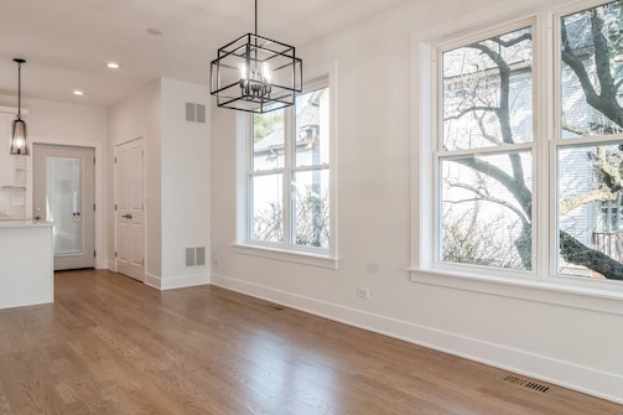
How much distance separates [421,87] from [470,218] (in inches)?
45.4

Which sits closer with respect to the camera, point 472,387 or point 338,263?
point 472,387

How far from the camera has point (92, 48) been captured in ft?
14.6

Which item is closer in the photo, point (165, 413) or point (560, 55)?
point (165, 413)

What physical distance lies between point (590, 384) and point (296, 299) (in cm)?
273

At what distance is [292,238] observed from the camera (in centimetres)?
492

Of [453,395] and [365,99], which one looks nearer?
[453,395]

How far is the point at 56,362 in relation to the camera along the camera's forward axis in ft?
9.83

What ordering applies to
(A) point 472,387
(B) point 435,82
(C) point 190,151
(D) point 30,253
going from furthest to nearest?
1. (C) point 190,151
2. (D) point 30,253
3. (B) point 435,82
4. (A) point 472,387

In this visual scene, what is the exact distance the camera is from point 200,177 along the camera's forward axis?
19.3 ft

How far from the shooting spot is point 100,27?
3.93m

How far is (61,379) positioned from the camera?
2707 mm

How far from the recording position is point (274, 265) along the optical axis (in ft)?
16.3

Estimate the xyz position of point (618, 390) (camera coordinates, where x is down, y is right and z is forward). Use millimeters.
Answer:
(1091, 1822, 2589)

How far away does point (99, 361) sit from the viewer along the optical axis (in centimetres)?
304

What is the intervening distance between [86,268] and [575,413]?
23.9 feet

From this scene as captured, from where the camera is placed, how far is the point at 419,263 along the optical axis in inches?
139

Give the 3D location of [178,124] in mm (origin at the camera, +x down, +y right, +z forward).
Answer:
(-1150, -1840, 5648)

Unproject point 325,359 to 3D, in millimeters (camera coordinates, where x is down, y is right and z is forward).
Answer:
(1155, 98, 3170)

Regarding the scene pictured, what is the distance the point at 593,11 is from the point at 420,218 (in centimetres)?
180

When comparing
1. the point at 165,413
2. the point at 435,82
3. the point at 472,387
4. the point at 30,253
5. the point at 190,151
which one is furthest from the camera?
the point at 190,151

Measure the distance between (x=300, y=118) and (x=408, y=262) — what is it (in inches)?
84.9

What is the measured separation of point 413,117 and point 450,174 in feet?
1.87
